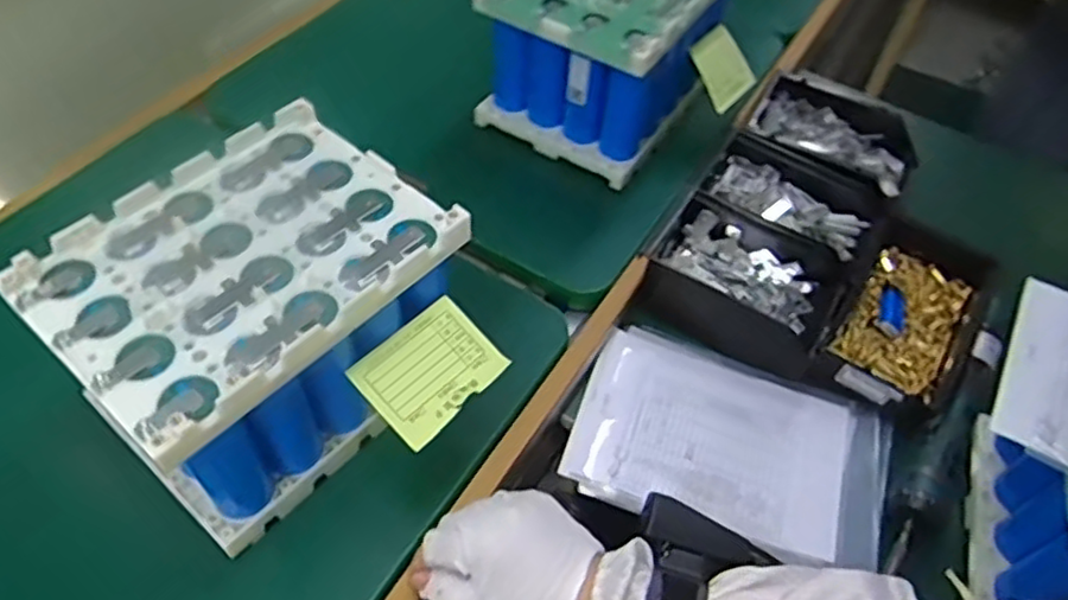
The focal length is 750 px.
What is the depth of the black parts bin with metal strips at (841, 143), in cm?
78.2
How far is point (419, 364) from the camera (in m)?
0.504
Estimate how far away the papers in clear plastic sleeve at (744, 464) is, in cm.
62.8
